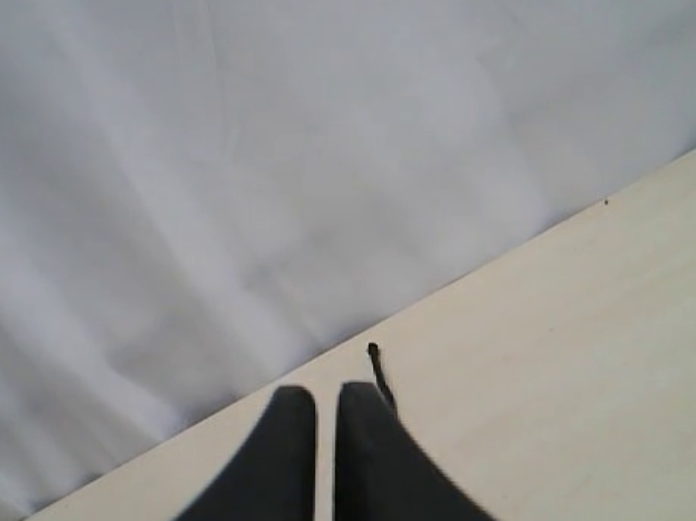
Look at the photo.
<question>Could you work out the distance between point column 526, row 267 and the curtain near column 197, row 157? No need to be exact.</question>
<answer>About 12 inches.</answer>
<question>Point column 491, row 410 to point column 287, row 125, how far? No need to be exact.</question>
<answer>About 12 inches.</answer>
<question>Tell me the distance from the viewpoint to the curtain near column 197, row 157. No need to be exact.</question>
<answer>About 27 inches.</answer>
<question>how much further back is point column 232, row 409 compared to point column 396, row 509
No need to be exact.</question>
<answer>About 27 inches.</answer>
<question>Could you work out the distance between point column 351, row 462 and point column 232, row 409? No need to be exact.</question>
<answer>About 28 inches.</answer>
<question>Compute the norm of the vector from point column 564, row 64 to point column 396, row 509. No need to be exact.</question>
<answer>About 26 inches.</answer>
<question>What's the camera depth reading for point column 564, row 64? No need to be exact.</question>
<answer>About 26 inches.</answer>
